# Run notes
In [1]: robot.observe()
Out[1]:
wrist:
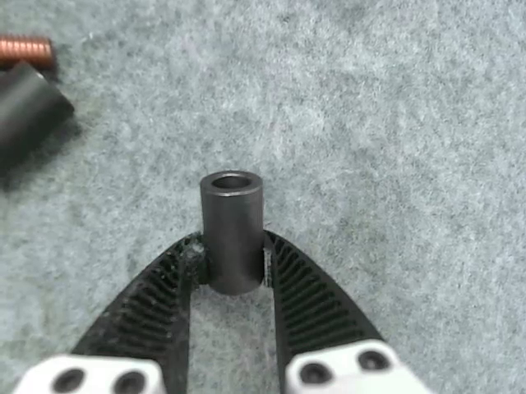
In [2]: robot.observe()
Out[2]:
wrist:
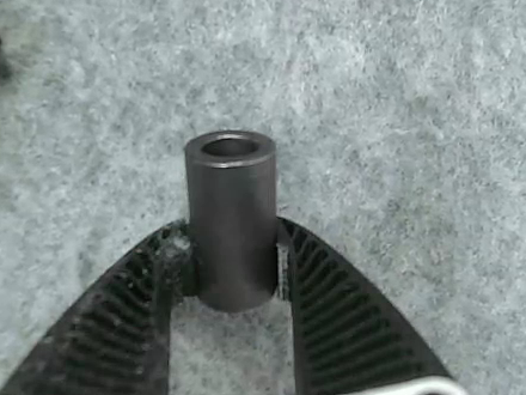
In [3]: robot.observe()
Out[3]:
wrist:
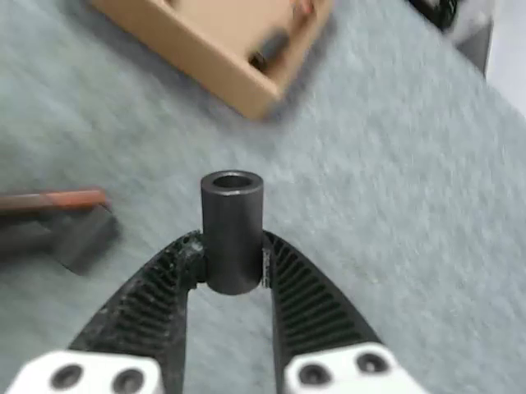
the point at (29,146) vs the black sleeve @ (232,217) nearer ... black sleeve @ (232,217)
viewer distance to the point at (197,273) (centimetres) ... 11.8
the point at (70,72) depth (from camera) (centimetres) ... 22.2
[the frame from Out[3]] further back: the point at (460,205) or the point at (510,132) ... point at (510,132)
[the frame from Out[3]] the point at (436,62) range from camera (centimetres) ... 36.0
